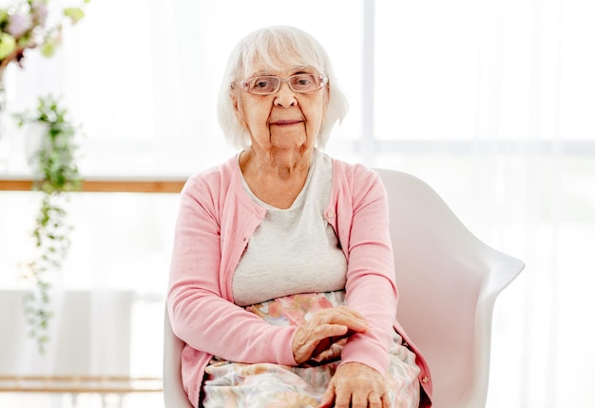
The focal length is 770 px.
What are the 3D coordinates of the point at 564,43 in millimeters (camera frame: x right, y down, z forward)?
(921, -555, 2648)

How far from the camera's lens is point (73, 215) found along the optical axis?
2.75 metres

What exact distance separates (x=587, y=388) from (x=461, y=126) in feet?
3.56

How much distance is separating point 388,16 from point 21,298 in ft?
5.50

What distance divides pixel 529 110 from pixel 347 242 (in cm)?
117

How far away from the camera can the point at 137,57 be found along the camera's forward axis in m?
2.66

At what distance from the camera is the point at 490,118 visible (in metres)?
2.63

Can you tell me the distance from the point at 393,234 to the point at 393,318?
0.41m

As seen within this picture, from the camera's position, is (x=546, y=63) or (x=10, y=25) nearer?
(x=10, y=25)

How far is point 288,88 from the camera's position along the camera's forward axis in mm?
1733

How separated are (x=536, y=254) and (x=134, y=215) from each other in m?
1.44

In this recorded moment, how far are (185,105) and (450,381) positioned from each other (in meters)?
1.34

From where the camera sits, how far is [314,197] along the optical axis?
1.80 metres

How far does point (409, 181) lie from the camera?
6.88 feet

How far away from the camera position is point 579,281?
279cm

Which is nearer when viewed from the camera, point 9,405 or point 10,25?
point 10,25

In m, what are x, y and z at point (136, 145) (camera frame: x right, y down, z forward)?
(-0.57, -0.20, 2.70)

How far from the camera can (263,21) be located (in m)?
2.63

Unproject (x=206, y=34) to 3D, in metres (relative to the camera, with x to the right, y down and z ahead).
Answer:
(-0.31, -0.58, 2.62)

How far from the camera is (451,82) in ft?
8.74
